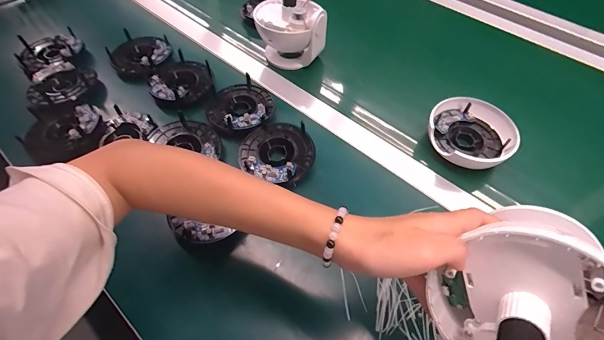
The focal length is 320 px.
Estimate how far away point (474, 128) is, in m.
0.442
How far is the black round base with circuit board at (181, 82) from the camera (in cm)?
51.8
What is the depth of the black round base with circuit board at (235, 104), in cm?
48.6
